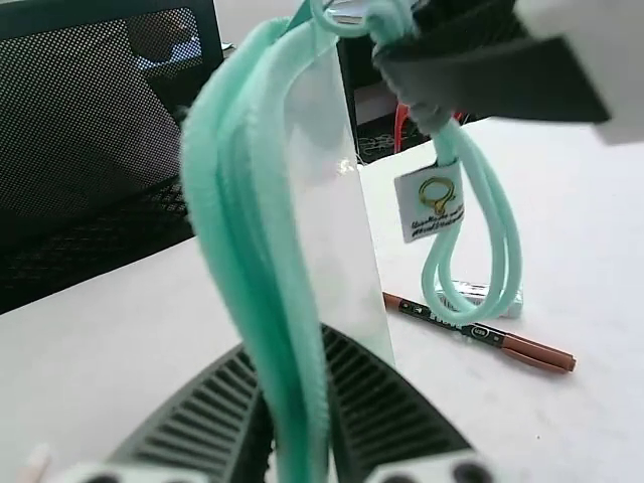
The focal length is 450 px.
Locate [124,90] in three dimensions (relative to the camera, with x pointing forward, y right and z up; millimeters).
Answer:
(599, -262, 199)

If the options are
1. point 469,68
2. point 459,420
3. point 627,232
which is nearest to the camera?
point 469,68

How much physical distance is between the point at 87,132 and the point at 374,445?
63.1cm

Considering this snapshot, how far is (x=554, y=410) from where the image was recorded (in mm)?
253

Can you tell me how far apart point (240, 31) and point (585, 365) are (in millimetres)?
1800

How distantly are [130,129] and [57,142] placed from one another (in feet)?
0.30

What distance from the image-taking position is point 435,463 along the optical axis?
0.10 meters

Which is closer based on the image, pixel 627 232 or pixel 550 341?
pixel 550 341

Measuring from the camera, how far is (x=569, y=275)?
13.44 inches

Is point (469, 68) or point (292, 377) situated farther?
point (292, 377)

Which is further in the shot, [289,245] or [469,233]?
[469,233]

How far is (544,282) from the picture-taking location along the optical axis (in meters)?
0.34

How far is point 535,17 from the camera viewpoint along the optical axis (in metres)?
0.09

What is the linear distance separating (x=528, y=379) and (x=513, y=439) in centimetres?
4.3

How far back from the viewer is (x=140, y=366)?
318mm

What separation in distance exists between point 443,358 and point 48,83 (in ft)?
1.80

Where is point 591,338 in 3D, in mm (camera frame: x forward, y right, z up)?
(290, 170, -62)

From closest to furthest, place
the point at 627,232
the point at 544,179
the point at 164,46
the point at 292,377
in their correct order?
the point at 292,377, the point at 627,232, the point at 544,179, the point at 164,46

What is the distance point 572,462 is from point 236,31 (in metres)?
1.85

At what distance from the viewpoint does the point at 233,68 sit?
14.8 cm

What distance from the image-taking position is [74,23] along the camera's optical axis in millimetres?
495

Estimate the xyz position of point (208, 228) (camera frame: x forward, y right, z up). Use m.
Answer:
(0.125, -0.032, 0.004)

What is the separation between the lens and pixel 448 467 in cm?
10.0
